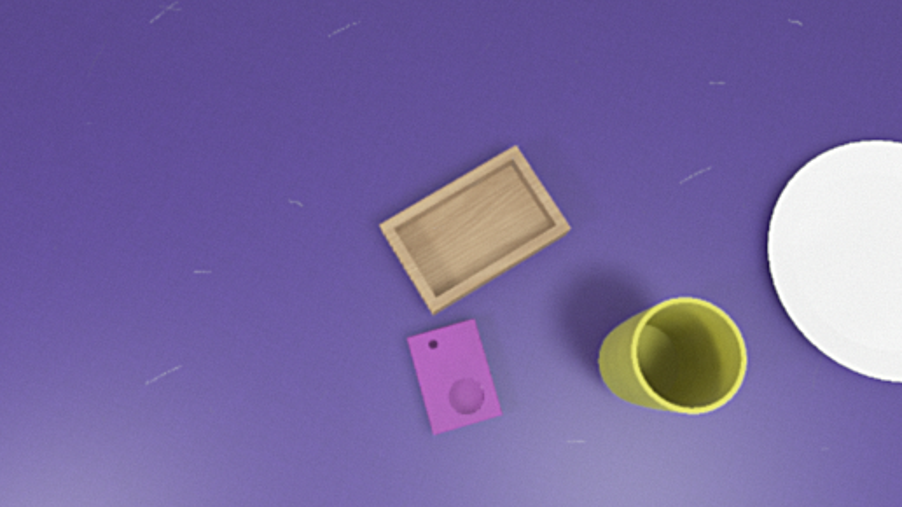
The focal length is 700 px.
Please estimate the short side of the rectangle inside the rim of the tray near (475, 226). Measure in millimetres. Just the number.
54
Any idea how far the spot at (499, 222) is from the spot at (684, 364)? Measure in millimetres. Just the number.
153
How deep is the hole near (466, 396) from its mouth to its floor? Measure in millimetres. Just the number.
6
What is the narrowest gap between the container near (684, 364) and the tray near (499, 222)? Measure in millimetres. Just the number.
70
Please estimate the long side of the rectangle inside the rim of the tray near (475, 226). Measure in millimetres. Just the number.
93
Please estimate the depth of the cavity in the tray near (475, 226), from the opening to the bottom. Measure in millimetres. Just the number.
14
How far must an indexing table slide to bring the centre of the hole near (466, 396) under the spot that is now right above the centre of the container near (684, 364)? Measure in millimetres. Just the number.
118
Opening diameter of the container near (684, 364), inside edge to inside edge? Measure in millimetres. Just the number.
56
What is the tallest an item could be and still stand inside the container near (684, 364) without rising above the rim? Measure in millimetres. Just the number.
94
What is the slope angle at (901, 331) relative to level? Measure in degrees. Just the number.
0
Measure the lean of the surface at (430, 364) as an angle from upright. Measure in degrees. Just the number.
90
